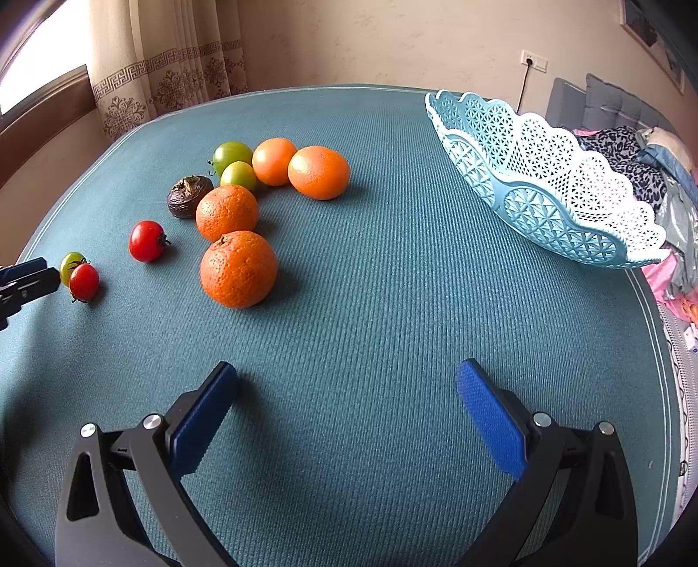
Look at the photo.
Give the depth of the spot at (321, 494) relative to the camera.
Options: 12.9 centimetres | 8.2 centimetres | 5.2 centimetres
8.2 centimetres
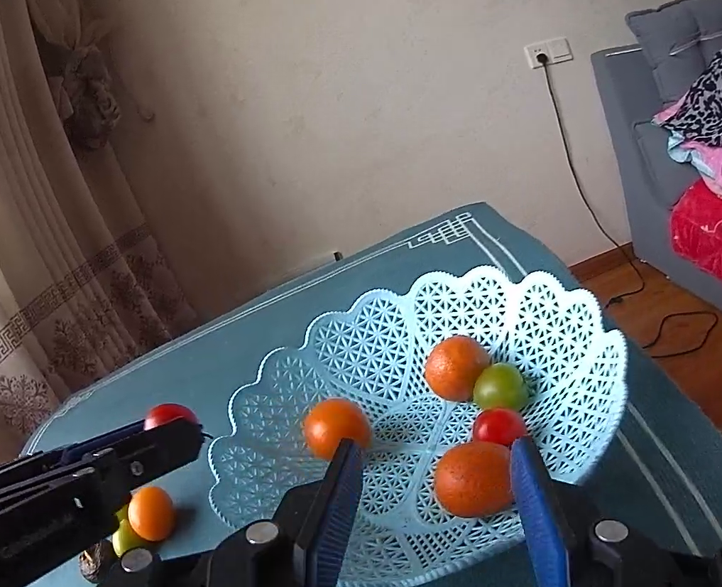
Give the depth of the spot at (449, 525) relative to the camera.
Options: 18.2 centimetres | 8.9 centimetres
18.2 centimetres
